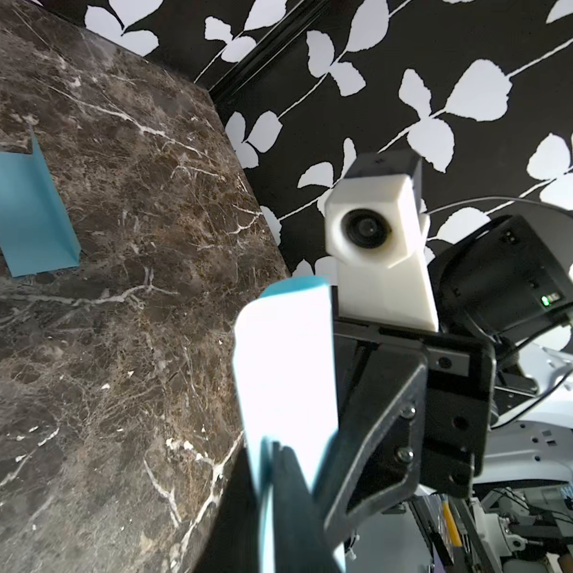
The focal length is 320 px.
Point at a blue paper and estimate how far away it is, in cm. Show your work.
Pixel: (24, 206)
Endpoints: (1, 151), (50, 270)
Span in pixels = sqrt((50 - 1)^2 + (270 - 151)^2) = 129 px
Physical span ≈ 11.9 cm
Depth = focal length * physical span / span in pixels = 320 * 11.9 / 129 = 29.5 cm
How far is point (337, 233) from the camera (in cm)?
13.9
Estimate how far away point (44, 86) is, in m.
0.38
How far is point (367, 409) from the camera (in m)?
0.12
